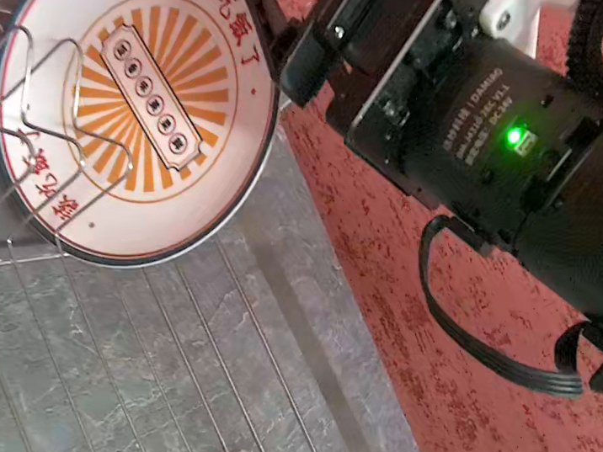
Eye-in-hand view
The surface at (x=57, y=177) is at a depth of thirty-four centimetres.
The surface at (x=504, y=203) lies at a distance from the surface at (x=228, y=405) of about twenty-nine centimetres.
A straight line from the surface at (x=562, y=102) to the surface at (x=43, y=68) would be twenty-nine centimetres long.
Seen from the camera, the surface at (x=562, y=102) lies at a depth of eighteen centimetres.
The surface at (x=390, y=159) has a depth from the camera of twenty-one centimetres.
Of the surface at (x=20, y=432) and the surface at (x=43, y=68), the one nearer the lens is the surface at (x=20, y=432).
